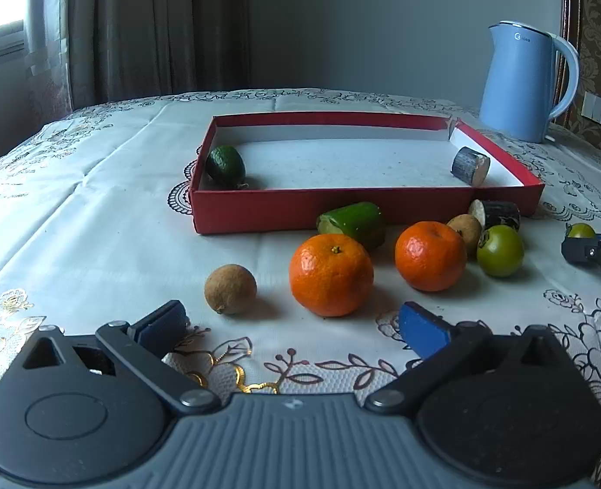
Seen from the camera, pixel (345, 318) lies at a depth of sixteen centimetres.
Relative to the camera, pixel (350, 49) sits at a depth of one hundred seven centimetres.
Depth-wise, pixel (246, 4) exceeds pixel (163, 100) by fifty-one centimetres.
